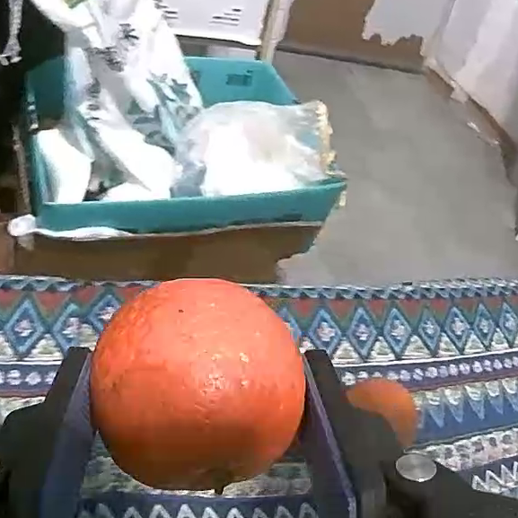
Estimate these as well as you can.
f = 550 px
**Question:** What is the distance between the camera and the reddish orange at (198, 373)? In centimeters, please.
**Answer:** It's about 9.7 centimeters away.

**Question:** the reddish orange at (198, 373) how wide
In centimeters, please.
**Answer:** The reddish orange at (198, 373): about 4.1 centimeters.

